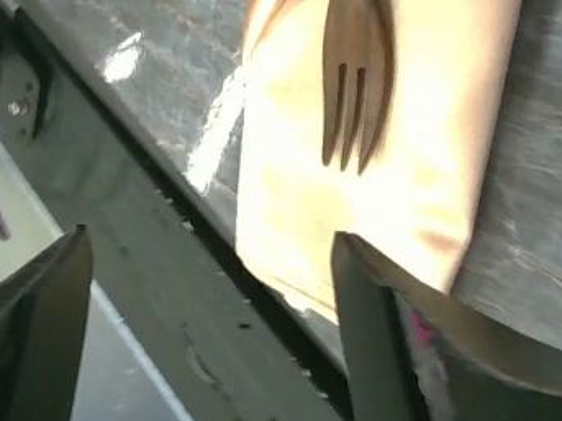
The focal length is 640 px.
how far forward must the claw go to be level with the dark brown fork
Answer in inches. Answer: 2.9 in.
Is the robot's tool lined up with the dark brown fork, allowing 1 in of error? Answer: No.
